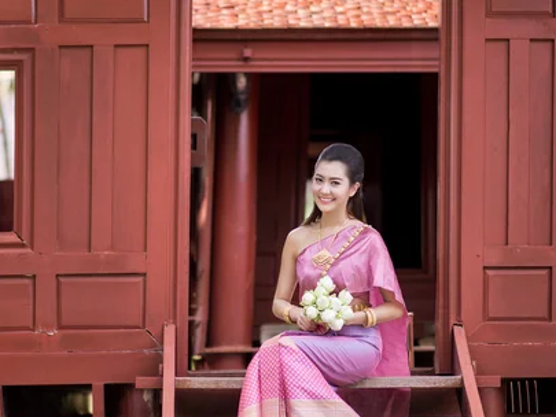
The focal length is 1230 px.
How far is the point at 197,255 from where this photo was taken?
36.1 feet

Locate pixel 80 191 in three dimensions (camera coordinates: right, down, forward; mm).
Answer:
(-994, -86, 6149)

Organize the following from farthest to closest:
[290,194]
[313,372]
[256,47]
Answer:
1. [290,194]
2. [256,47]
3. [313,372]

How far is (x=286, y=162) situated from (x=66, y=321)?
248 inches

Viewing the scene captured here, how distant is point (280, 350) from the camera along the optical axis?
5.49m

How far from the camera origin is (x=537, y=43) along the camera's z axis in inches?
246

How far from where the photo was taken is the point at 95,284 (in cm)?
613

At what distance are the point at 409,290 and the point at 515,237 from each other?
19.3 ft

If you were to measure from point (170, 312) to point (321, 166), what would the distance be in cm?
108

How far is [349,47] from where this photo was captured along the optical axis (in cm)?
983

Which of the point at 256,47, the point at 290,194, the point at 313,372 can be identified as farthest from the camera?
the point at 290,194

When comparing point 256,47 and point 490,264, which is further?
point 256,47

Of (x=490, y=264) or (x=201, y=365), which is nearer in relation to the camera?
(x=490, y=264)

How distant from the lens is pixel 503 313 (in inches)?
244

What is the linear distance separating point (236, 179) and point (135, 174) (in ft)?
13.8

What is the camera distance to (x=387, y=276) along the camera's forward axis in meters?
5.80

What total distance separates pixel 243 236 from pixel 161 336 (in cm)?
426

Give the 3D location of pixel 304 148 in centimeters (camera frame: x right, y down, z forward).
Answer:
(26, -59, 1225)

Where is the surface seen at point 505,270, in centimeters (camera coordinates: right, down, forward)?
(114, 31, 623)

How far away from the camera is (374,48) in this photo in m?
9.88

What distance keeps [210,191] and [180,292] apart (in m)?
4.43

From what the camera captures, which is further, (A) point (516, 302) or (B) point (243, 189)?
(B) point (243, 189)

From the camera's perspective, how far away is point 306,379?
17.8 ft
